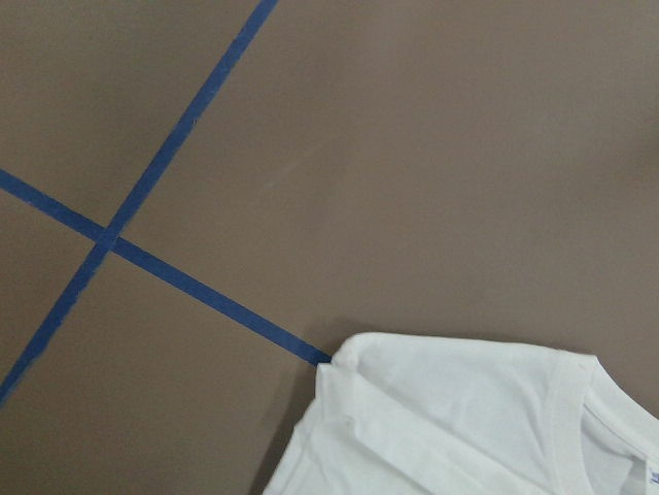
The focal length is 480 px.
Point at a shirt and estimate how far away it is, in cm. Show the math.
Position in the image: (413, 415)
Edges: (305, 414), (649, 414)
Span in the image = 649 - 305 = 344 px
True span ≈ 22.6 cm
Distance = focal length * true span / span in the image = 480 * 22.6 / 344 = 31.5 cm
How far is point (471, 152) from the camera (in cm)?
32.5
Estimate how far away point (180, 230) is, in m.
0.29
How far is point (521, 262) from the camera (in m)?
0.32
